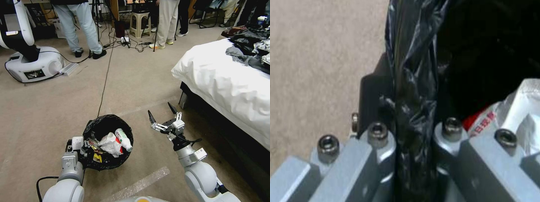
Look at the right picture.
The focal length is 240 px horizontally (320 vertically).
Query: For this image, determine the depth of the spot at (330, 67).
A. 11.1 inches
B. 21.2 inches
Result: B
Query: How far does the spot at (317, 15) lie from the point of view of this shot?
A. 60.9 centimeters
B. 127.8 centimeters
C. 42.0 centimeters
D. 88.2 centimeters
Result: A
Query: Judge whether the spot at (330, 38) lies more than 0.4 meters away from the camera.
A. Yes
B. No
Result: A
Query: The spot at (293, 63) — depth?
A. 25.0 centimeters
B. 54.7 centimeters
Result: B
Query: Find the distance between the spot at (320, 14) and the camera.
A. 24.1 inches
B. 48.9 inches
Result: A
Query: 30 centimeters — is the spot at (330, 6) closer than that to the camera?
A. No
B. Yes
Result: A
